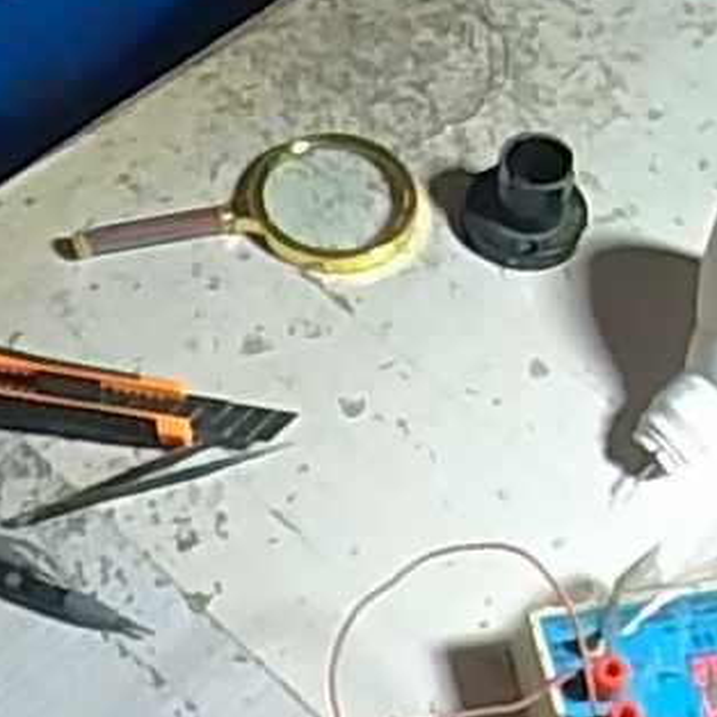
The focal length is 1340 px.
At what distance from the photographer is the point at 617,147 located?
0.68 m

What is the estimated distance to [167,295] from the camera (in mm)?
605

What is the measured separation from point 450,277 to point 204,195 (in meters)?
0.13

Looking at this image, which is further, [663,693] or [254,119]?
[254,119]

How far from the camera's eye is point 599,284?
63.1 centimetres

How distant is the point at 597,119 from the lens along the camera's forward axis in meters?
0.69

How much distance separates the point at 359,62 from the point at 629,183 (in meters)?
0.15

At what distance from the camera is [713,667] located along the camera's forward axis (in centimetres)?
47.6

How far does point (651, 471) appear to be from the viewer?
0.56m

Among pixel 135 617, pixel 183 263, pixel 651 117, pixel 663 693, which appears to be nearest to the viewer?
pixel 663 693

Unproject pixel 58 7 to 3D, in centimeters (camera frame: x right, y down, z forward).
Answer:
(-26.3, -30.7, 116.2)

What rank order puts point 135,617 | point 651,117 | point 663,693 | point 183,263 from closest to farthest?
point 663,693 < point 135,617 < point 183,263 < point 651,117

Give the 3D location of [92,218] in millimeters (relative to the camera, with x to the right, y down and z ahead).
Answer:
(-126, -66, 628)

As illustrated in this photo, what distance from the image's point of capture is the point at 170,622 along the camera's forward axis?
0.52 metres

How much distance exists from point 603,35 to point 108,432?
36.0 cm

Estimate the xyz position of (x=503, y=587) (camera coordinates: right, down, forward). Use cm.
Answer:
(5.7, 9.0, 52.9)

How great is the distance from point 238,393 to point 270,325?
1.75 inches

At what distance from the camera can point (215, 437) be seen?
0.56 meters

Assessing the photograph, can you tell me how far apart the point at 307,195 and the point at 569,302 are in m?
0.14

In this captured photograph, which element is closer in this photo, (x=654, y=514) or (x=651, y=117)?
(x=654, y=514)

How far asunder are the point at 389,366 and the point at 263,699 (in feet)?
0.53

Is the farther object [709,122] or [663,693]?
[709,122]

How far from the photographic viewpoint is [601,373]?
600mm
